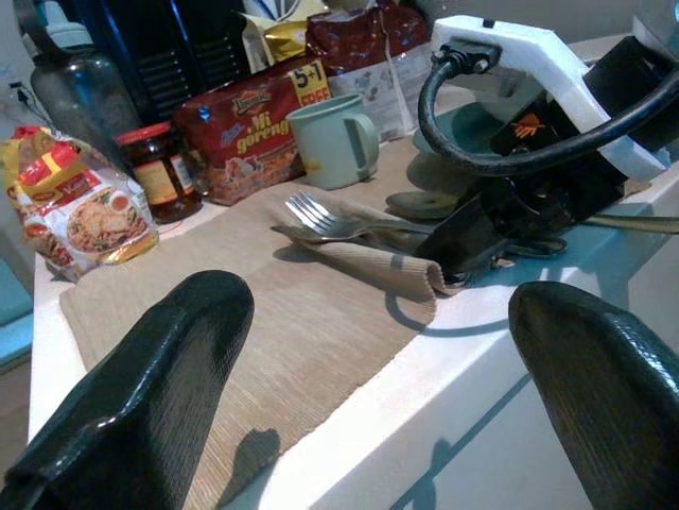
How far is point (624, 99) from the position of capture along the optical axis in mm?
162

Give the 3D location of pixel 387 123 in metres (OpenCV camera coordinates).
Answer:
(0.055, -0.165, 0.550)

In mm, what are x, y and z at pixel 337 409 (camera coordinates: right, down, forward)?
(-3, 64, 179)

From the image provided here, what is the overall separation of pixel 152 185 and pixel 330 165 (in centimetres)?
20.9

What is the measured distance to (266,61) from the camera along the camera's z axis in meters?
0.619

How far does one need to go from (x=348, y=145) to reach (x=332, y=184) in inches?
1.68

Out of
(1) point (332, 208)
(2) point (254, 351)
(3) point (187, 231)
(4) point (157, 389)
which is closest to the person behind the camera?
(4) point (157, 389)

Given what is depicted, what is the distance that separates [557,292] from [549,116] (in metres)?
0.123

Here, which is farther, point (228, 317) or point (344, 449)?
point (344, 449)

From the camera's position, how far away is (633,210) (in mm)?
256

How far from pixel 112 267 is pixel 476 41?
1.210 ft

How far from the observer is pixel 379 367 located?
194 mm

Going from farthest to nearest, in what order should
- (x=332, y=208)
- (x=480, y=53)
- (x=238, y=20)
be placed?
(x=238, y=20), (x=332, y=208), (x=480, y=53)

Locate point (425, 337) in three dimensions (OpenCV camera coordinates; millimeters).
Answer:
(39, 39, 204)

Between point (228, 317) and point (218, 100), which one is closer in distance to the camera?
point (228, 317)

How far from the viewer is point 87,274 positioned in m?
0.395

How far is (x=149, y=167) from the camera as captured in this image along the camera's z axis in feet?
1.558

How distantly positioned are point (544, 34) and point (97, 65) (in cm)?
48.6

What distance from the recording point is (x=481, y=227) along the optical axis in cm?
20.1

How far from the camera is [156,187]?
483 mm

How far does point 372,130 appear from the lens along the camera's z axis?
0.413 metres

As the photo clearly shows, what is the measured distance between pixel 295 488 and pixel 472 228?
134 mm
